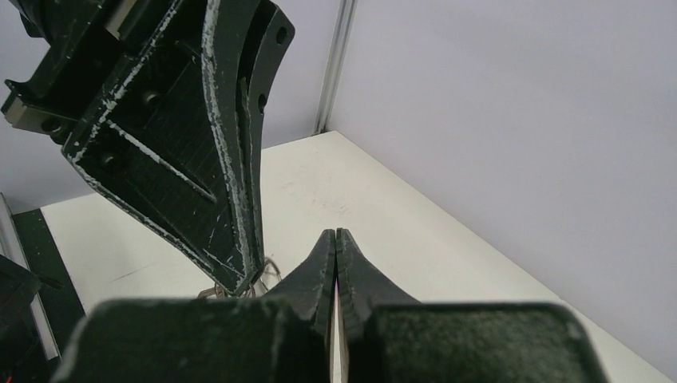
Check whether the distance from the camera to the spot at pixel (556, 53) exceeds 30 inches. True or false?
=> False
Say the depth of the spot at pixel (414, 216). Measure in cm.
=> 78.4 centimetres
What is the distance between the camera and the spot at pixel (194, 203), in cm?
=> 13.4 centimetres
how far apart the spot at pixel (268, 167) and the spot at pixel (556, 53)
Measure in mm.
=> 604 millimetres
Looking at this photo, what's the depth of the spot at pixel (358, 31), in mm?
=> 862 millimetres
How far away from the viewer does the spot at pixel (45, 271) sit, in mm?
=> 497 millimetres
